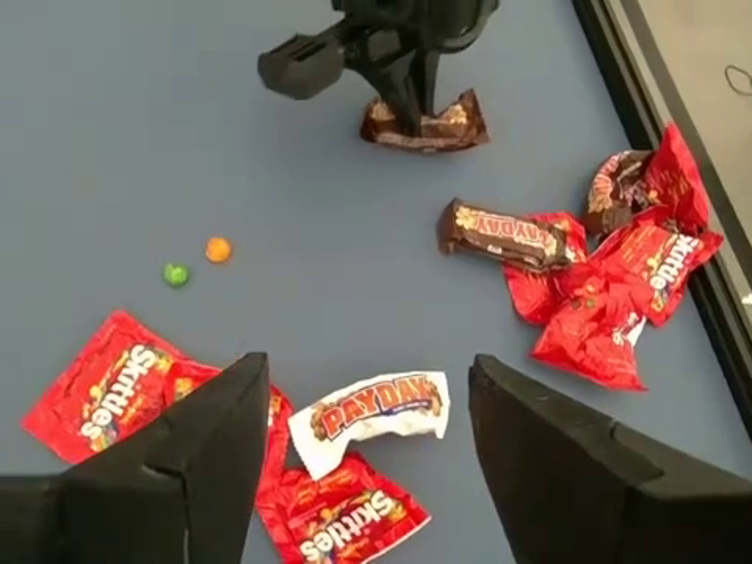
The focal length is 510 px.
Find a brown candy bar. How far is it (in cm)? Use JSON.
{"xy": [522, 242], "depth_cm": 35.1}
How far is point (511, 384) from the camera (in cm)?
8.9
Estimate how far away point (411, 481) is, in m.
0.31
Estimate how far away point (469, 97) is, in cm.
39.0
